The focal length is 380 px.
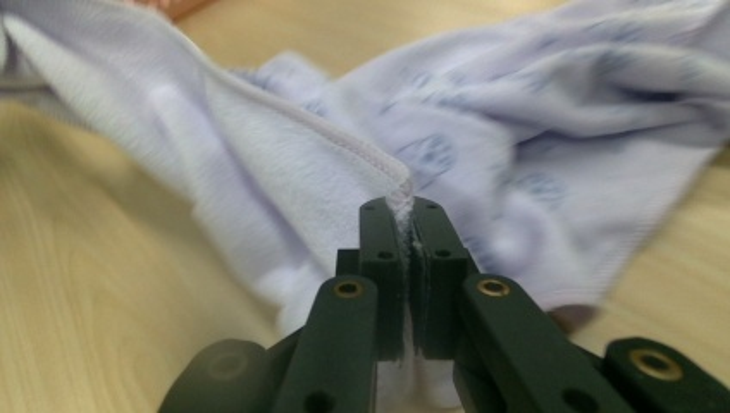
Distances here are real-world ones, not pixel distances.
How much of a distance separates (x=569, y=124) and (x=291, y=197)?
140 mm

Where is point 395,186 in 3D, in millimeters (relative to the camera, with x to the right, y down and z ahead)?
(11, -7, 135)

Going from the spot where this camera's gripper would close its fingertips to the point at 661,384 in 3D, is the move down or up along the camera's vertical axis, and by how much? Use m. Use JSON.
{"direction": "down", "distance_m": 0.018}

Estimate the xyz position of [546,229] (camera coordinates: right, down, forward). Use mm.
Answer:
(79, 10, 162)

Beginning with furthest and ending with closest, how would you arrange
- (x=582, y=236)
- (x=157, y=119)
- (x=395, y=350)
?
(x=157, y=119), (x=582, y=236), (x=395, y=350)

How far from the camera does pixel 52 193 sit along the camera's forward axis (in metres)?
0.261

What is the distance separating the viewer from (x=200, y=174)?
183 mm

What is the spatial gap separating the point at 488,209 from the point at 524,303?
10.5 centimetres

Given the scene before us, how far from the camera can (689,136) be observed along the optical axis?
7.07 inches

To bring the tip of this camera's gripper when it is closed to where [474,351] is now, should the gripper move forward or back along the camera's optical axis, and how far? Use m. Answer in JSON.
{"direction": "back", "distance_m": 0.041}

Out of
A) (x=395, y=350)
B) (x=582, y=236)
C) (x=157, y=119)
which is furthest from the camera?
(x=157, y=119)

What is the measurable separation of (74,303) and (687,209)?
1.016 feet

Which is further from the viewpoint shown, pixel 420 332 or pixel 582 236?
pixel 582 236

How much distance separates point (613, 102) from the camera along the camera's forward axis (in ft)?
0.613

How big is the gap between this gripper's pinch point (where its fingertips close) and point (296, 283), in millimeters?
74

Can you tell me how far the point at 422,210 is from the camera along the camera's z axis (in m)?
0.104

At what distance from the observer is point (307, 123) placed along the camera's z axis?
0.544 ft

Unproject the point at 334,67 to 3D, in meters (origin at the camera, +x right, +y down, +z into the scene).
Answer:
(-0.023, -0.108, 0.292)

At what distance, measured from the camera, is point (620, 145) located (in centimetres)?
18.4

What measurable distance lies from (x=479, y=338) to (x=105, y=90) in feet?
0.729

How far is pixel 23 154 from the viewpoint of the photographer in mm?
298

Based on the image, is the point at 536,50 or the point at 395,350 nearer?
the point at 395,350

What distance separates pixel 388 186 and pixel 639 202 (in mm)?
119

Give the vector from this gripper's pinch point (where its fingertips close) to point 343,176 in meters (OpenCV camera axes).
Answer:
(-0.017, -0.019, 0.043)

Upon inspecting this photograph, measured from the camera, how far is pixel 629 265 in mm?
160

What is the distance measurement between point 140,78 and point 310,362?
211 mm

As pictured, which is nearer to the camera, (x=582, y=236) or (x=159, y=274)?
(x=582, y=236)
